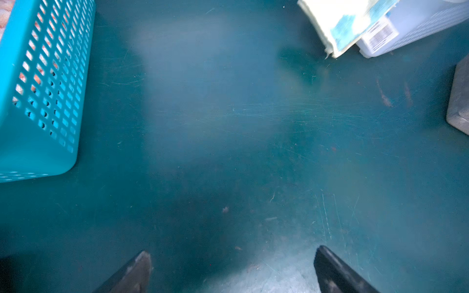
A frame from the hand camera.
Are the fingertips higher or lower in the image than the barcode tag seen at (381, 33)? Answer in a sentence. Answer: The fingertips are lower in the image.
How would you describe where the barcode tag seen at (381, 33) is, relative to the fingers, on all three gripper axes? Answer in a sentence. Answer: You'd move 226 mm to the right, 136 mm up and 232 mm forward.
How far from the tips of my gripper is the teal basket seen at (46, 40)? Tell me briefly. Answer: Around 240 mm, I'd say.
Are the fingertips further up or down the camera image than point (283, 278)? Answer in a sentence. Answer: The fingertips are further up in the camera image.
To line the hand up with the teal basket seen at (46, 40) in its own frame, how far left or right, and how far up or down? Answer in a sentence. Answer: To line the gripper up with the teal basket seen at (46, 40) in its own frame, it should move 171 mm to the left and 113 mm up.
